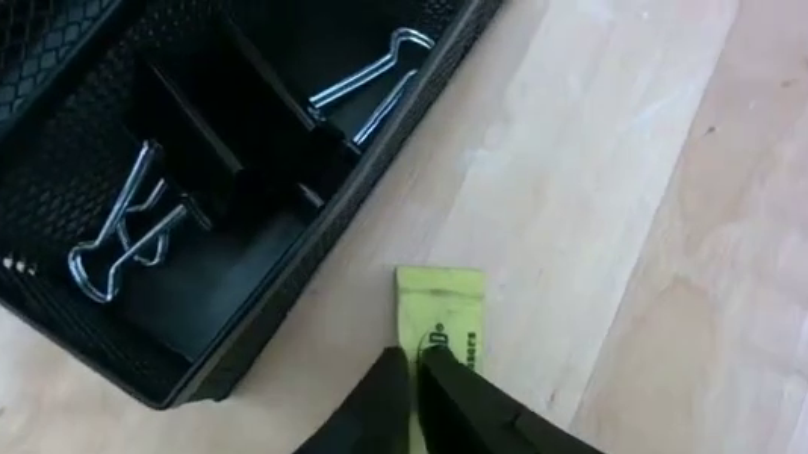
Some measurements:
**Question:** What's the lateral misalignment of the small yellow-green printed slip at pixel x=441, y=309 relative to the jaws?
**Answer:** Maybe 5 millimetres right.

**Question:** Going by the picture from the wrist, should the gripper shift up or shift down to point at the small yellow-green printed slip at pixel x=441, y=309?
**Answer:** Up, as the camera sees it.

